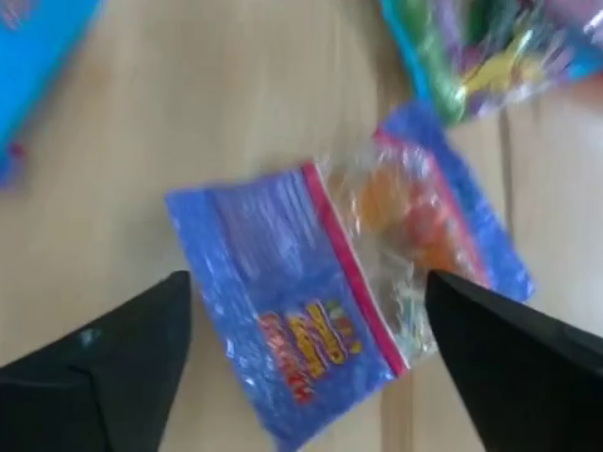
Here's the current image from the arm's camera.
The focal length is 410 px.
Between the spot at pixel (x=459, y=19) and the spot at pixel (x=320, y=319), which is further from where the shot was taken? the spot at pixel (x=459, y=19)
Checking: how far is the crinkly blue-and-purple candy packet at (x=346, y=283) from my camera right now? 12.0 centimetres
Find the distance between the spot at pixel (x=220, y=418) and the camera. 11.5 centimetres
I want to know how far the spot at pixel (x=270, y=423) is from the crinkly blue-and-purple candy packet at (x=346, y=283). 4.3 centimetres
Please give distance of the spot at pixel (x=309, y=300) from the spot at pixel (x=220, y=418). 4.2 centimetres
Report the depth value at the spot at pixel (x=211, y=270). 11.3 centimetres
Is the spot at pixel (x=332, y=280) less than 6 centimetres away from where the picture was taken? no
please estimate depth for the spot at pixel (x=309, y=300) 11.7 centimetres
